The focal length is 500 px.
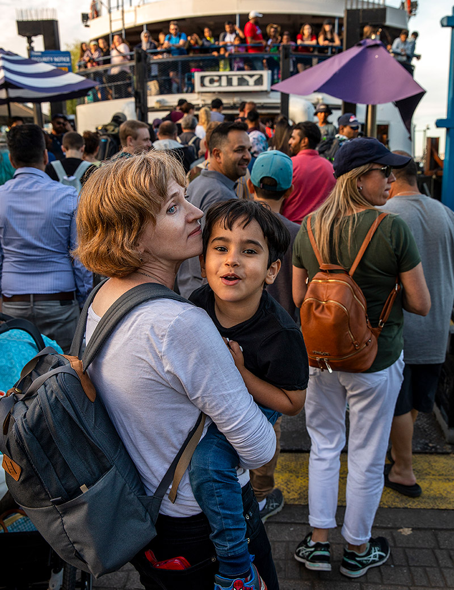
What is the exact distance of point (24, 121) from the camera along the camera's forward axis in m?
10.7

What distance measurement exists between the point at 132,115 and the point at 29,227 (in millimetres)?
17733

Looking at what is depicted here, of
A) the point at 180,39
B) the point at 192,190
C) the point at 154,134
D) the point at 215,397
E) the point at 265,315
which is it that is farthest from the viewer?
the point at 180,39

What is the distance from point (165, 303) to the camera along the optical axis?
52.1 inches

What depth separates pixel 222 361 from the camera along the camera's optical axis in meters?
1.35

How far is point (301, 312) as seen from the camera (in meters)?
2.47

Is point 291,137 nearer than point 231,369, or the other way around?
point 231,369

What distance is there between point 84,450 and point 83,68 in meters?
26.0

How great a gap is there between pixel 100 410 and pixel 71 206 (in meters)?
2.49

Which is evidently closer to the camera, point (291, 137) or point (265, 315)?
point (265, 315)

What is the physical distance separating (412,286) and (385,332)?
0.91 ft

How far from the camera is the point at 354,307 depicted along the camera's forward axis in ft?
7.68

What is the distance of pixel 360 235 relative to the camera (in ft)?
8.05

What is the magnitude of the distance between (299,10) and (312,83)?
21135 mm

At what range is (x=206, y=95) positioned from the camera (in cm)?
1881

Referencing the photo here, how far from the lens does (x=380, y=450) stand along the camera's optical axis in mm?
2596

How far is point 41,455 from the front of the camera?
128cm

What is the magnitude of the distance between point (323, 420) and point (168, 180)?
5.91 feet

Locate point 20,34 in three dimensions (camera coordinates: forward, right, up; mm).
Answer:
(12055, -5004, 6308)

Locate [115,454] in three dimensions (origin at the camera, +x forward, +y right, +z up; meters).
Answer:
(1.38, -0.31, -0.44)

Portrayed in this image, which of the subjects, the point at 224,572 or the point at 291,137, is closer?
the point at 224,572

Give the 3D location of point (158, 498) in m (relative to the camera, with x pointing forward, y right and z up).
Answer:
(1.45, -0.20, -0.59)

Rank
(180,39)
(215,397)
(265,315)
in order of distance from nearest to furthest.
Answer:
(215,397)
(265,315)
(180,39)
